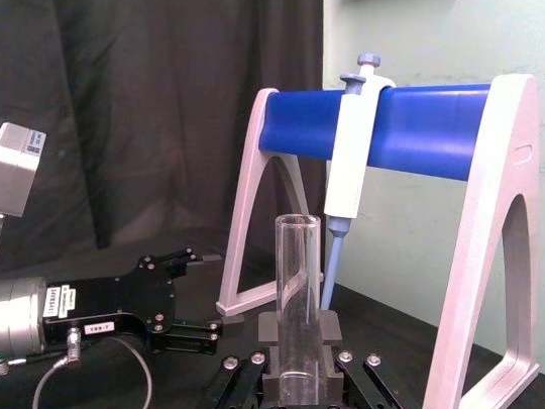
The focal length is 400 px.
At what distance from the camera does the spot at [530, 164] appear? Roughly 0.282 m
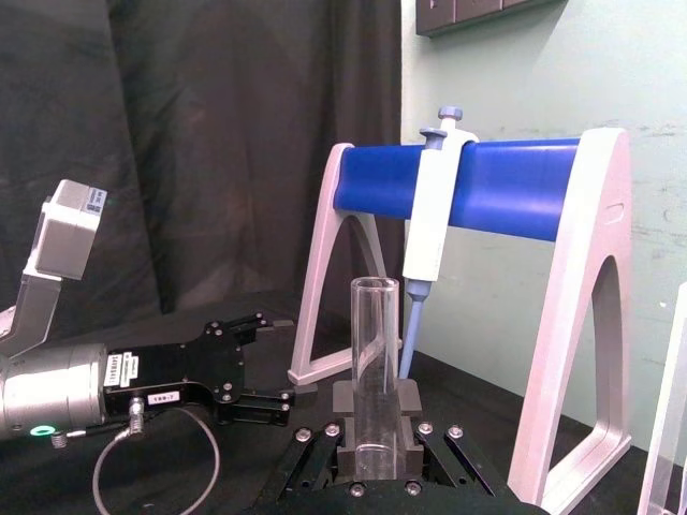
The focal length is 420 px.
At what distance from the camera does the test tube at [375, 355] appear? Roughly 0.138 m
